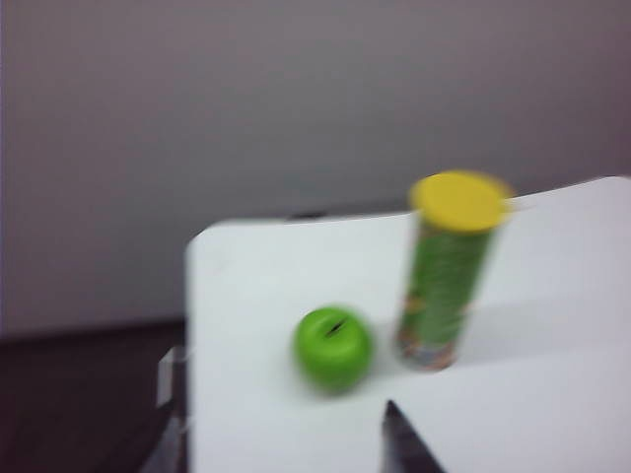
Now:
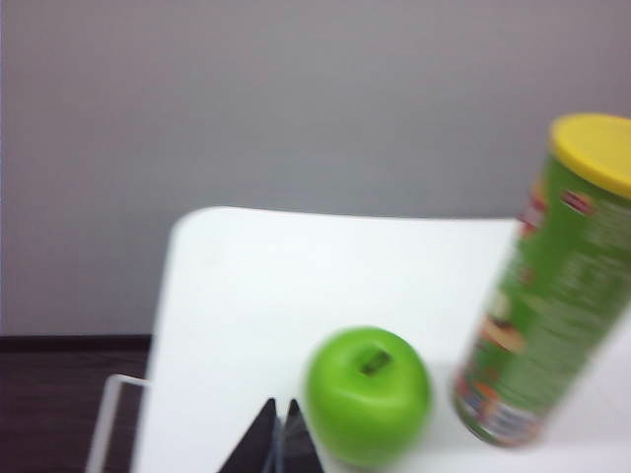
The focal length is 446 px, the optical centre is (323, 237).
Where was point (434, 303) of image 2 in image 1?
[383, 278]
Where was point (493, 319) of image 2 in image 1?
[407, 294]
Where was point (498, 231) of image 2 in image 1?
hidden
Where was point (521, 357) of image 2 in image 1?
[422, 316]
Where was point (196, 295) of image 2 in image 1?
[212, 291]
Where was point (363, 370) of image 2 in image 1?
[328, 333]
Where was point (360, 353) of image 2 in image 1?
[325, 323]
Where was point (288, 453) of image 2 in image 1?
on the gripper
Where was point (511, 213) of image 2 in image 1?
hidden
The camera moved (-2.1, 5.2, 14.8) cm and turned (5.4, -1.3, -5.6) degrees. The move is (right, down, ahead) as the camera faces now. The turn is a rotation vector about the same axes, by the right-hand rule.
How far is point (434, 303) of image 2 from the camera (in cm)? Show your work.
In image 1: (383, 278)
Lens distortion: small
With the camera's turn undone = (383, 278) rotated by (-5.4, 1.3, 5.6) degrees = (388, 327)
Disparity in x = 388 − 434 = -46 px
Pixels from centre = 388 − 323 = 65 px
Depth = (focal length × move right − pixels from centre × move ahead) ÷ disparity = (446 × (-2.1) − 65 × 14.8) ÷ (-46) = (-936.6 − 962) ÷ (-46) = -1898.6 ÷ (-46) = 41.3 cm
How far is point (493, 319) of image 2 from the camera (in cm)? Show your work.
In image 1: (407, 294)
Lens distortion: small
With the camera's turn undone = (407, 294) rotated by (-5.4, 1.3, 5.6) degrees = (411, 346)
Disparity in x = 411 − 493 = -82 px
Pixels from centre = 411 − 323 = 88 px
Depth = (focal length × move right − pixels from centre × move ahead) ÷ disparity = (446 × (-2.1) − 88 × 14.8) ÷ (-82) = (-936.6 − 1302.4) ÷ (-82) = -2239 ÷ (-82) = 27.3 cm
